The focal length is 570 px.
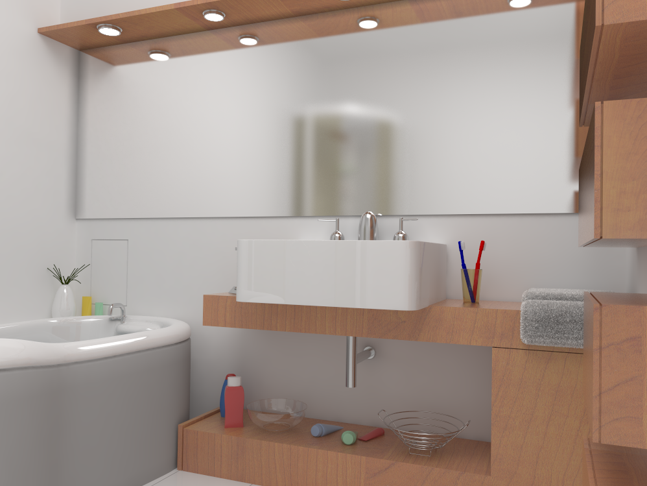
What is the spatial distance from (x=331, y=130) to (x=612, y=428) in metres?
1.74

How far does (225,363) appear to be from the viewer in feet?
8.70

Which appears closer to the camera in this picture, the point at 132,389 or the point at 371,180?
the point at 132,389

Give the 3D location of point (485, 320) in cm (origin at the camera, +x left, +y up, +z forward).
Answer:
(-53, -25, 187)

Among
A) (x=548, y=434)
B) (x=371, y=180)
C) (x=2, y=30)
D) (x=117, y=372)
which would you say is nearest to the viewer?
(x=548, y=434)

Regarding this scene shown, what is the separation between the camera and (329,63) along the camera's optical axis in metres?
2.48

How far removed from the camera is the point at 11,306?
2660mm

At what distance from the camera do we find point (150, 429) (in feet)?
7.17

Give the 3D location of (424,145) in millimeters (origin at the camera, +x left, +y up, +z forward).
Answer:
(-409, 394, 2318)

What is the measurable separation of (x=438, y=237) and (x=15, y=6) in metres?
2.20

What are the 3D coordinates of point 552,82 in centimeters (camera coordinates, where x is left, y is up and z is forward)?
(-85, 60, 214)

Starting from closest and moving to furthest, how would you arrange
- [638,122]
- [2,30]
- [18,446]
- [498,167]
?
[638,122] < [18,446] < [498,167] < [2,30]

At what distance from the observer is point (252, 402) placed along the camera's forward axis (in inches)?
94.1

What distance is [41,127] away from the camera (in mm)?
2803

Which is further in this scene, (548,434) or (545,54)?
(545,54)

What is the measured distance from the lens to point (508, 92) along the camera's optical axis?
220cm

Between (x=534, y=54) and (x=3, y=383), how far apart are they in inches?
81.1

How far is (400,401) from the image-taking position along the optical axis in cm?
234

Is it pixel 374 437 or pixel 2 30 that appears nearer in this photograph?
pixel 374 437

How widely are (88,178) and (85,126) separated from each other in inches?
10.9

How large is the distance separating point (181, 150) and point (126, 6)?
0.73 metres

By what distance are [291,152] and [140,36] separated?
1006 millimetres

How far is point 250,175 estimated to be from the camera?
103 inches
